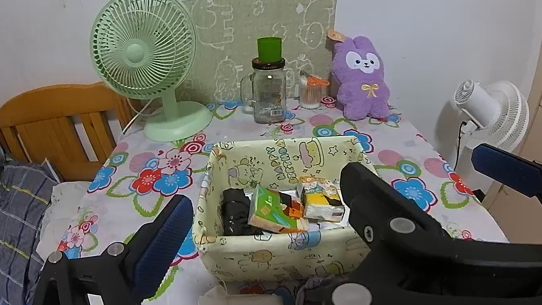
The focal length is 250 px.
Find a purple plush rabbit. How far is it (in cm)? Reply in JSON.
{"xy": [362, 79], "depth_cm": 56.4}
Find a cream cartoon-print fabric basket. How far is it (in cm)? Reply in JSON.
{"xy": [280, 261], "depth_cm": 21.0}
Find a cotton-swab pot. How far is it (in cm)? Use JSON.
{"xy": [314, 95], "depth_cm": 61.2}
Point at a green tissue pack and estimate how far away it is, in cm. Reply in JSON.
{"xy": [268, 207], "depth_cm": 28.5}
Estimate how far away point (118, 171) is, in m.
0.398
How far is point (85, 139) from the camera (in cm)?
63.1
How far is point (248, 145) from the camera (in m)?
0.320
